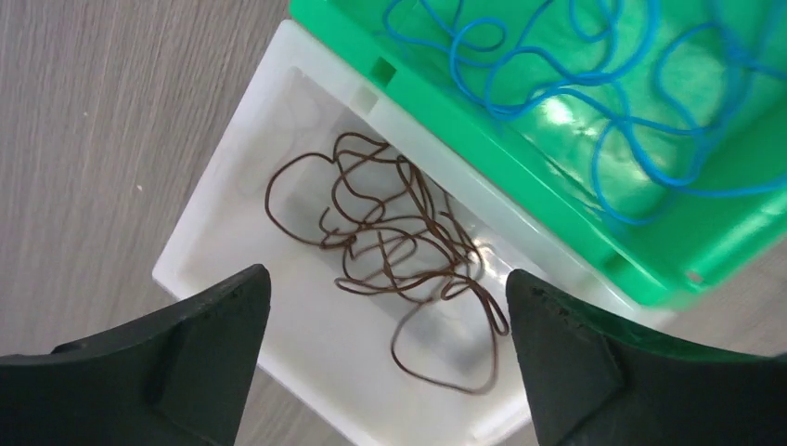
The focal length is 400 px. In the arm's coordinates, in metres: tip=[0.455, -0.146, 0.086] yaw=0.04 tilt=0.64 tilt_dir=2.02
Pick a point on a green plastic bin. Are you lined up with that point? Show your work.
Green plastic bin: at (739, 231)
Where the gripper would land, going straight down: (422, 227)
Gap right in the picture ≈ 0.119 m
Gap up in the picture ≈ 0.018 m
Picture right, in the arm's axes = (cos(yaw), sin(yaw)) = (cos(0.04), sin(0.04)) = (0.999, 0.040)
Picture up, in the arm's axes = (-sin(yaw), cos(yaw)) = (-0.040, 0.999)
Move = gap right * picture right + gap up * picture up = 0.119 * (0.999, 0.040) + 0.018 * (-0.040, 0.999) = (0.118, 0.023) m
Goal = tip + move = (0.455, -0.146) + (0.118, 0.023) = (0.573, -0.123) m
Length of the move = sqrt(0.118^2 + 0.023^2) = 0.120 m
Lined up (within 0.02 m)? 0.120 >= 0.02, so no
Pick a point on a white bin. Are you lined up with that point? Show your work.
White bin: at (310, 101)
Where the gripper would land, going straight down: (422, 227)
Gap right in the picture ≈ -0.032 m
Gap up in the picture ≈ 0.061 m
Picture right, in the arm's axes = (cos(yaw), sin(yaw)) = (cos(0.04), sin(0.04)) = (0.999, 0.040)
Picture up, in the arm's axes = (-sin(yaw), cos(yaw)) = (-0.040, 0.999)
Move = gap right * picture right + gap up * picture up = -0.032 * (0.999, 0.040) + 0.061 * (-0.040, 0.999) = (-0.034, 0.060) m
Goal = tip + move = (0.455, -0.146) + (-0.034, 0.060) = (0.421, -0.086) m
Length of the move = sqrt((-0.034)^2 + 0.060^2) = 0.069 m
Lined up (within 0.02 m)? 0.069 >= 0.02, so no
